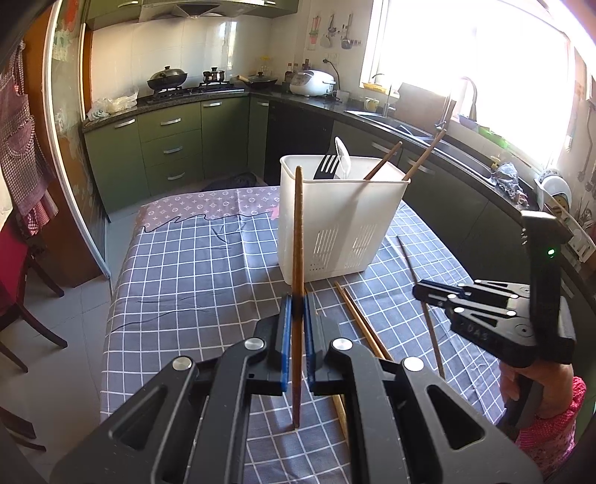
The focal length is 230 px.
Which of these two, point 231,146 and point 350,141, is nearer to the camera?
point 350,141

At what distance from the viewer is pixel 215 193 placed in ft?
1.51

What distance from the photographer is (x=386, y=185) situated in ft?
0.74

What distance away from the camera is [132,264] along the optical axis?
29.2 cm

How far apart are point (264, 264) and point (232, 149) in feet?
5.55

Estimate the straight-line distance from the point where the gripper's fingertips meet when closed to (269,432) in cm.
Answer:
15.5

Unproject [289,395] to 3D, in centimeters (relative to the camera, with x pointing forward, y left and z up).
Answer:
(19.9, 0.7, -15.6)

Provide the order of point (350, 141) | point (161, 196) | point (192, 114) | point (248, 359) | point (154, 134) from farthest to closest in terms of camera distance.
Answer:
point (161, 196) → point (192, 114) → point (154, 134) → point (350, 141) → point (248, 359)

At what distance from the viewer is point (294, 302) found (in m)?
0.12

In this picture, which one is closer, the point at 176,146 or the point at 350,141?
the point at 350,141

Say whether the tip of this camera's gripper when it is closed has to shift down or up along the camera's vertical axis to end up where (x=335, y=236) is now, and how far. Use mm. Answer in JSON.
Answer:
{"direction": "up", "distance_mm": 43}

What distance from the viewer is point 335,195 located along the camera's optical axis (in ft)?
0.70

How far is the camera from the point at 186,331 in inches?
9.31

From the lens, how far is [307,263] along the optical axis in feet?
0.92

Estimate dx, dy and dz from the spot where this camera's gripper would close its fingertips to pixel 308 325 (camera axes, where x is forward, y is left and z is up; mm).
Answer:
(-39, -5, 1)

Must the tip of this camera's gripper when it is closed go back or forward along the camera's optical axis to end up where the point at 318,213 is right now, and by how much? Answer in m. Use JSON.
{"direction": "forward", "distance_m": 0.096}

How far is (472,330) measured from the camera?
4.75 inches

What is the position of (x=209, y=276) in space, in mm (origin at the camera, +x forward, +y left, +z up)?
(301, 121, -46)

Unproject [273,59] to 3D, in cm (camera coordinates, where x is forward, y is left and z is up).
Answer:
(168.8, 22.1, 179.7)

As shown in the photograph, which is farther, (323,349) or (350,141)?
(350,141)

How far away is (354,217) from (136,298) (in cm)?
30.3

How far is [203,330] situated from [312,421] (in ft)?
0.52

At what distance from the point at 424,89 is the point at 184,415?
5.334 ft

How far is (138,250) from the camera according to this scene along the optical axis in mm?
316

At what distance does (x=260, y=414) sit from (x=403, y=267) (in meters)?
0.30

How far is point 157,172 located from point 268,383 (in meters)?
1.80

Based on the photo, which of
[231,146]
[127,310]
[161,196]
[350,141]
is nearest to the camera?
[127,310]
